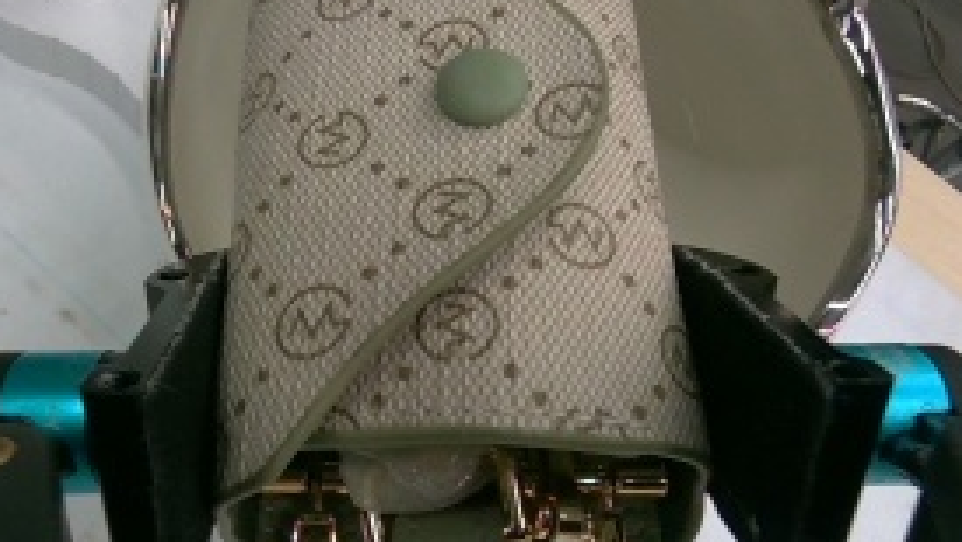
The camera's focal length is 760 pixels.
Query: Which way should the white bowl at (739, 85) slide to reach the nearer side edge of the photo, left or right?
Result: right
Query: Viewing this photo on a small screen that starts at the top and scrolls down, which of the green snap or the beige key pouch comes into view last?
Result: the beige key pouch
